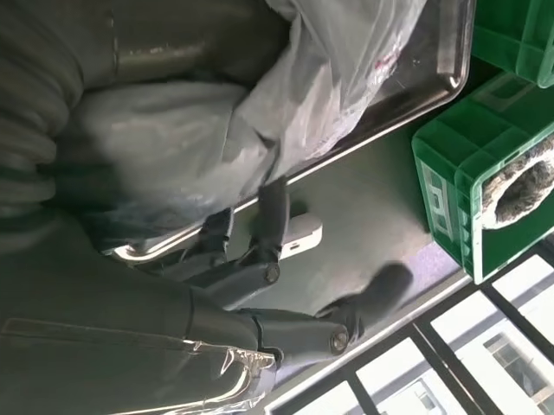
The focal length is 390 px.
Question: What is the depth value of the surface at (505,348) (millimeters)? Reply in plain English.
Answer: The distance from the camera to the surface at (505,348) is 2111 millimeters.

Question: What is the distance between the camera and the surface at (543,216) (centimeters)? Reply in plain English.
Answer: The surface at (543,216) is at a depth of 55.1 centimeters.

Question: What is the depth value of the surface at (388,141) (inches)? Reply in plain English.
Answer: In this image, the depth of the surface at (388,141) is roughly 17.4 inches.

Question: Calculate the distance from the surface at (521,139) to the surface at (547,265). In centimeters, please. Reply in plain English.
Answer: The 3D distance between the surface at (521,139) and the surface at (547,265) comes to 239.7 centimeters.

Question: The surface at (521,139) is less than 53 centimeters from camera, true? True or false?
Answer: true

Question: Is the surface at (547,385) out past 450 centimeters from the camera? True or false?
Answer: false

